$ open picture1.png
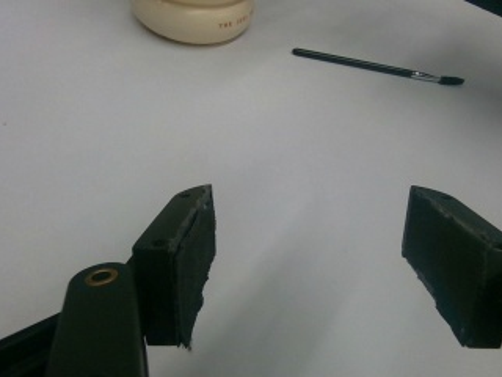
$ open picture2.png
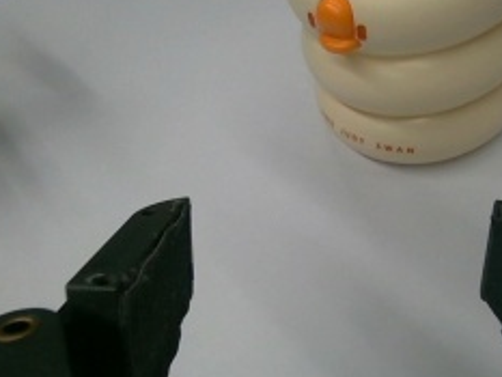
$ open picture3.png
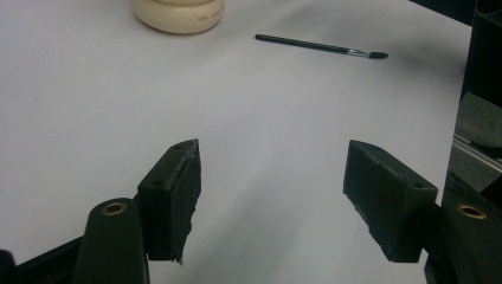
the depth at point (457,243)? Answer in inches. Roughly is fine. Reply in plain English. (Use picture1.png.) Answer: 3 inches from the camera.
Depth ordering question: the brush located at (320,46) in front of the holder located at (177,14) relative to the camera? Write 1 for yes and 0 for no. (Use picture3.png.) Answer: 0
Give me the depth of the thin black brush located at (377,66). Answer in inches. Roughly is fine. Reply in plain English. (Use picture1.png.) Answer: Depth: 12 inches.
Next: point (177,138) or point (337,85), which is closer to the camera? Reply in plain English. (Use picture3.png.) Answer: Point (177,138) is in front.
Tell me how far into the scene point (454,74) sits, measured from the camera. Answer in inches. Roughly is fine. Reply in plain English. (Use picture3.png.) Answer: Estimated at 13 inches.
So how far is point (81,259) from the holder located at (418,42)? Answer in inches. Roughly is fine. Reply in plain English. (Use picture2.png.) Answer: They're about 8 inches apart.
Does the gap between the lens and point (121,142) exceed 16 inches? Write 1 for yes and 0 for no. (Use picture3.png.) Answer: 0
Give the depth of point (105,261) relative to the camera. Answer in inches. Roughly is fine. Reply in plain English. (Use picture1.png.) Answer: That's 7 inches.
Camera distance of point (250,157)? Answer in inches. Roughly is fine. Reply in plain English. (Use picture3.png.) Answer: Point (250,157) sits about 8 inches away.
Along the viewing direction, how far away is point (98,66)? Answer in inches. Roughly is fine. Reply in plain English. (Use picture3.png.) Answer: The depth is 9 inches.
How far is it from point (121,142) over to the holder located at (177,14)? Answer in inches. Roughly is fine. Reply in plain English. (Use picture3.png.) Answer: My estimate is 6 inches.
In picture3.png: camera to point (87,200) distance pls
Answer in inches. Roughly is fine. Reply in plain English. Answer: Point (87,200) sits about 6 inches away.
